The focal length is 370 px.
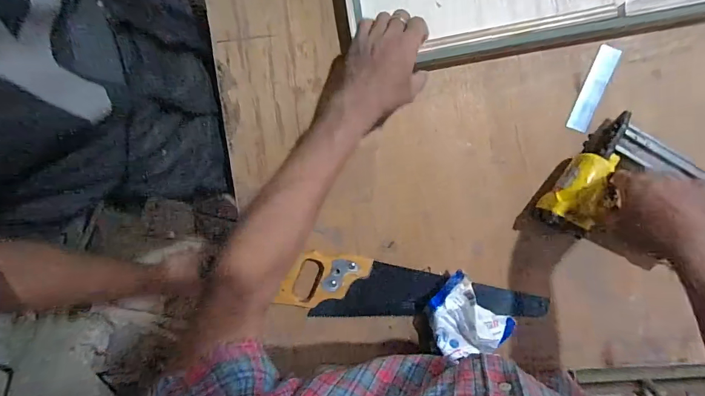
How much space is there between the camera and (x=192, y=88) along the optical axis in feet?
1.756

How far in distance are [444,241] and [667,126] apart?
335mm

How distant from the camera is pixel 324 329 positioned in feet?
1.954

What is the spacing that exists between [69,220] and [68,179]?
0.154 feet

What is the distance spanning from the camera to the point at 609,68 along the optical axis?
50.6cm

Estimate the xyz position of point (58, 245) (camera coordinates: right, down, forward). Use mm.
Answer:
(-316, 51, 399)

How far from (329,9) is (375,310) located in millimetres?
444

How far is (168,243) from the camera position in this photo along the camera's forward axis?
0.567m

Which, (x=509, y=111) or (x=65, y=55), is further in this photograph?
(x=509, y=111)

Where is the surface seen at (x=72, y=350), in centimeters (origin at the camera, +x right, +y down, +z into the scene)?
(-33.7, 18.4, 44.8)

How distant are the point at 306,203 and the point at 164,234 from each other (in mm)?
297

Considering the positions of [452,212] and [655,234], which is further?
[452,212]

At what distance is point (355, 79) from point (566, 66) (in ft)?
1.021

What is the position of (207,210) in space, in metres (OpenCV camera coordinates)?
(-0.242, 0.021, 0.620)

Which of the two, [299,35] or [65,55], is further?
[299,35]

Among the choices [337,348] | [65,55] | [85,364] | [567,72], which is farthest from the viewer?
[337,348]

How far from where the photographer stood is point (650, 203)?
1.218ft

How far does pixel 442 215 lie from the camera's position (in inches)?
21.92

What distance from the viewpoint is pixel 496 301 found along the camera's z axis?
1.826ft

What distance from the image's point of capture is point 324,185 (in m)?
0.391

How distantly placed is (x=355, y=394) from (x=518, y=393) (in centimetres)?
13.8

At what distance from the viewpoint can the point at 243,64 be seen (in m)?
0.534

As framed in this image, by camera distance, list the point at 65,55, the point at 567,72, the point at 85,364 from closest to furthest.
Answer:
1. the point at 65,55
2. the point at 85,364
3. the point at 567,72
